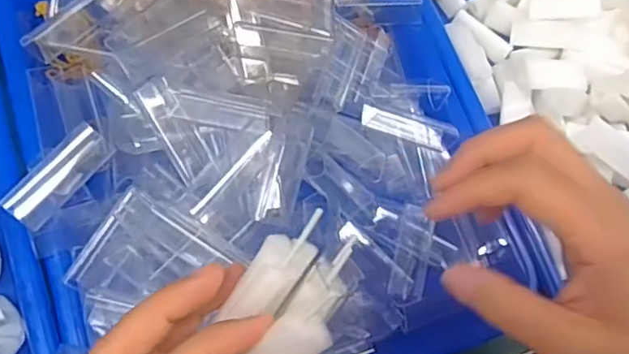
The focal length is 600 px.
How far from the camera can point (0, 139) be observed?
32.9 centimetres

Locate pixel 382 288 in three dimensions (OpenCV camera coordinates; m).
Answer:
(0.038, 0.062, 0.333)

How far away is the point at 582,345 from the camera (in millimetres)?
232

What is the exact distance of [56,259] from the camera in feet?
1.019

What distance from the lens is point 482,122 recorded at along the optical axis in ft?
1.218

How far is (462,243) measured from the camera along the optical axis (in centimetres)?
35.1

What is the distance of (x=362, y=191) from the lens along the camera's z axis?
0.342 metres

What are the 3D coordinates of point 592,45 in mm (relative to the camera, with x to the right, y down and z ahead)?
(187, -88, 394)

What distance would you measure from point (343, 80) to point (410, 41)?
0.061 metres

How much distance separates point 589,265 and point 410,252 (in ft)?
0.403

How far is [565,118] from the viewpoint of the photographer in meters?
0.385

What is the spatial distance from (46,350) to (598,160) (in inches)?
12.89

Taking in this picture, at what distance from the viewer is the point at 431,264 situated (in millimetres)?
336

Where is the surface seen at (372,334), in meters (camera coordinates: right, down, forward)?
(0.033, 0.087, 0.335)

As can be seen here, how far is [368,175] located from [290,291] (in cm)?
13.8

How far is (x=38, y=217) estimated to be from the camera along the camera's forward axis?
30.3 centimetres
